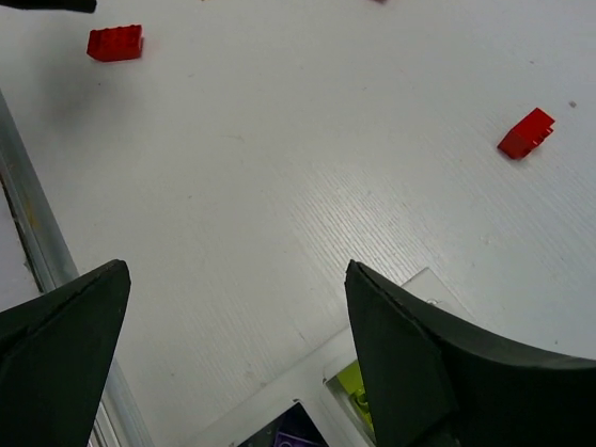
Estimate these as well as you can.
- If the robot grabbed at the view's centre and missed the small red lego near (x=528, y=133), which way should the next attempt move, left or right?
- Right
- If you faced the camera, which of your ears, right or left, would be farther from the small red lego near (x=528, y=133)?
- Right
